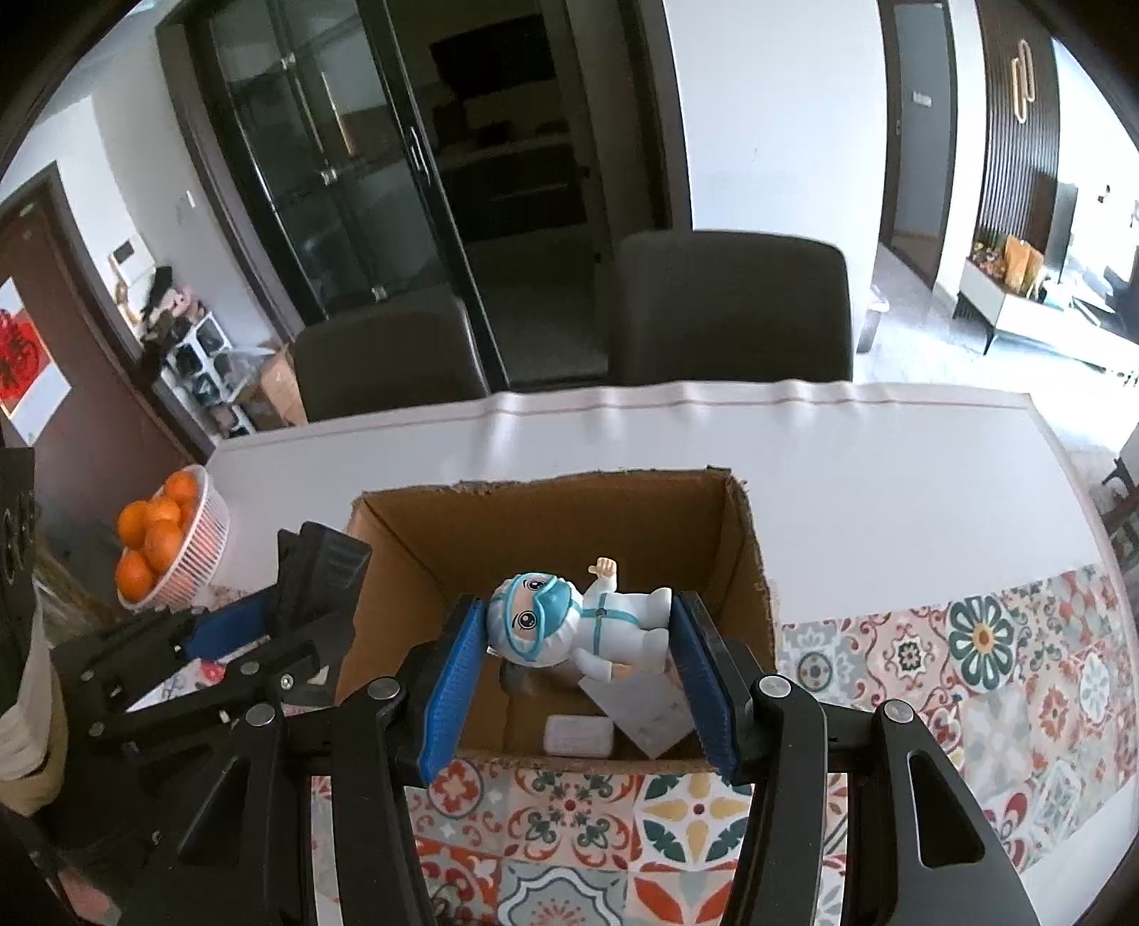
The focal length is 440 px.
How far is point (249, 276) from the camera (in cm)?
118.3
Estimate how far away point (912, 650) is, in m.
0.268
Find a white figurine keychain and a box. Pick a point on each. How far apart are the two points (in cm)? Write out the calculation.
White figurine keychain: pixel (539, 622), depth ≈ 10.9 cm
Box: pixel (682, 532), depth ≈ 27.1 cm
Gap in the image plane ≈ 7.6 cm
Depth gap = 27.1 − 10.9 = 16.2 cm
Total distance = √(gap in the image plane² + depth gap²) = √(7.6² + 16.2²) = 17.9 cm
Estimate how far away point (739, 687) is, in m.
0.074
